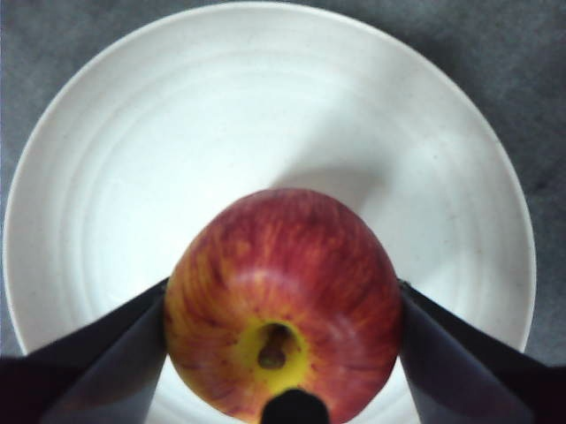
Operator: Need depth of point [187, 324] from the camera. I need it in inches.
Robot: Roughly 3.9 in.
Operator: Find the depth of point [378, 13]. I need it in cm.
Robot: I'd say 15.8 cm.
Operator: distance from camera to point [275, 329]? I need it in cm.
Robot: It's roughly 10.7 cm from the lens.
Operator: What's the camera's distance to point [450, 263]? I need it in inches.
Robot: Point [450, 263] sits about 6.2 in away.
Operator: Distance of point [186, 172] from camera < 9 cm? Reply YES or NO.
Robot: NO
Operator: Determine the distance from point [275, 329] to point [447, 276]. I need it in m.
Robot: approx 0.085 m
